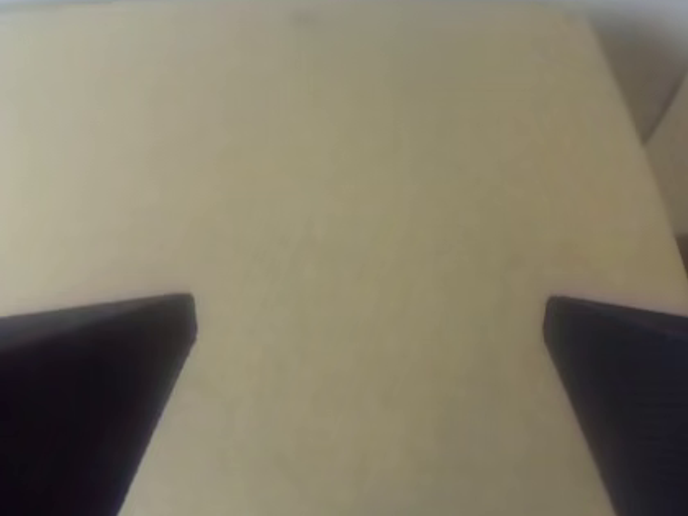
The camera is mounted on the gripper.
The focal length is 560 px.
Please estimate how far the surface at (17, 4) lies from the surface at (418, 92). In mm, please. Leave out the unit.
596
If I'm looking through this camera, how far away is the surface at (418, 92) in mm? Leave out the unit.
476
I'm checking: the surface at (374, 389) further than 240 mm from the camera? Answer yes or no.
yes
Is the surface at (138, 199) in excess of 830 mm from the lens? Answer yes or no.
no
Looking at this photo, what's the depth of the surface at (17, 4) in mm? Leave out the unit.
642
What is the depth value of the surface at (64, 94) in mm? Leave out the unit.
473
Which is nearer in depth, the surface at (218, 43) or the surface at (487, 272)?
surface at (487, 272)
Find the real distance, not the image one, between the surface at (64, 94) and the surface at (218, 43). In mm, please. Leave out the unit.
160
